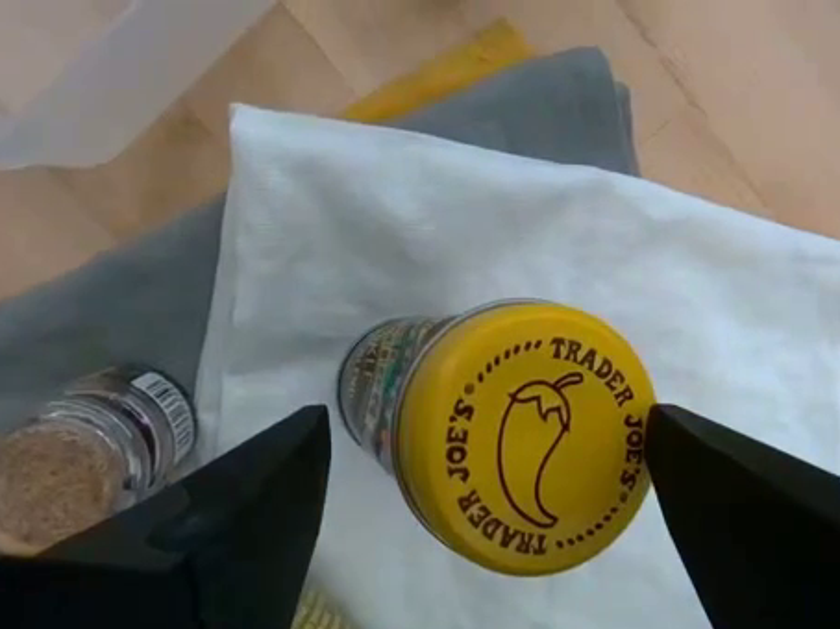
Query: Does the white cloth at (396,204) lie left or right of the jaws?
Result: left
Query: Is the gripper going to be short of the white cloth even after moving 7 inches in the direction it points?
Result: no
Query: How far off is the yellow-capped spice jar from whoever took this picture (inches)?
Result: 3.8
Query: to point at the yellow-capped spice jar how must the gripper move in left right and up down
Use inches.
Result: 0.2 right, 0.3 up
